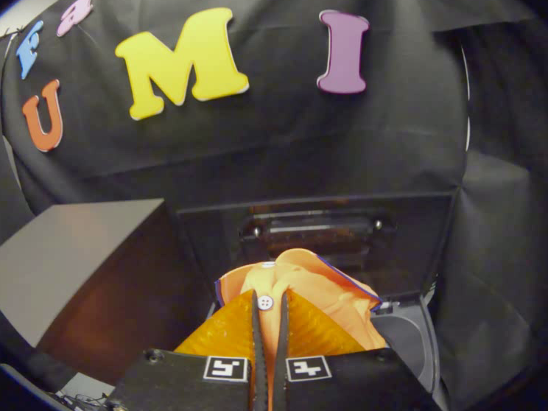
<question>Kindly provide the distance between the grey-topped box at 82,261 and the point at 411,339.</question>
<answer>It comes to 18.7 inches.</answer>
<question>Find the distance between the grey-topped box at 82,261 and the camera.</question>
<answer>7.8 inches.</answer>
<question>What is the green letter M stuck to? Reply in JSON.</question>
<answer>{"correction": "The letter M is yellow, not green", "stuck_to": "black sheeting"}</answer>
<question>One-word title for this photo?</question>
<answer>Letters</answer>
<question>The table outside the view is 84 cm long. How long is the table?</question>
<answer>The table is 84 cm long.</answer>
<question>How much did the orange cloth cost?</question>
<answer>Can't tell from the photo.</answer>
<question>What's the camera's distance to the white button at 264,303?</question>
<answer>5.0 inches.</answer>
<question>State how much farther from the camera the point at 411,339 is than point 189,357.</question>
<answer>The point at 411,339 sits 8.1 inches further back.</answer>
